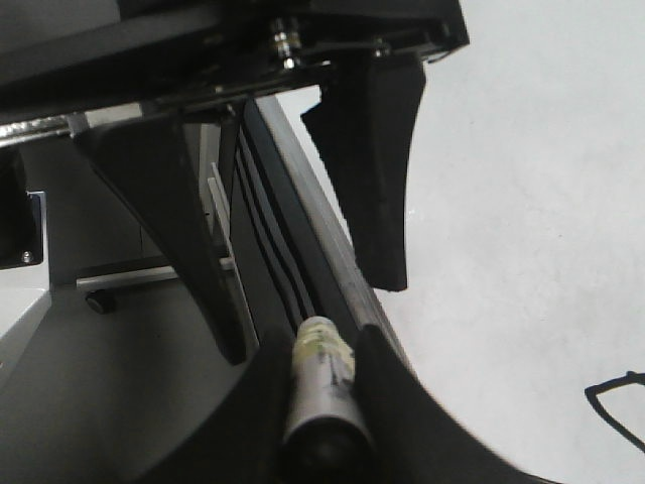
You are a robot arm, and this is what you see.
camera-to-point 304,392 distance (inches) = 3.6
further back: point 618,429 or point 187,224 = point 618,429
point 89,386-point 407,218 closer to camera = point 407,218
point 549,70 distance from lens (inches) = 12.4
